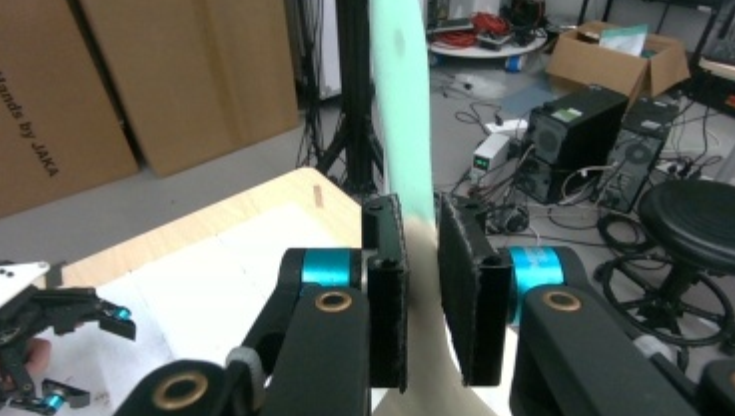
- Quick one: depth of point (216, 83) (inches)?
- 72.6 inches
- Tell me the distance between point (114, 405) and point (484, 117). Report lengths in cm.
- 211.5 centimeters
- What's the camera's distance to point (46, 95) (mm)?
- 1566 millimeters
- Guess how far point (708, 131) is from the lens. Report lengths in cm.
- 219.1 centimeters
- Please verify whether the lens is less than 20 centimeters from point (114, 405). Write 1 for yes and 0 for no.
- 0
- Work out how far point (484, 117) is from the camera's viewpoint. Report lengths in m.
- 2.260 meters
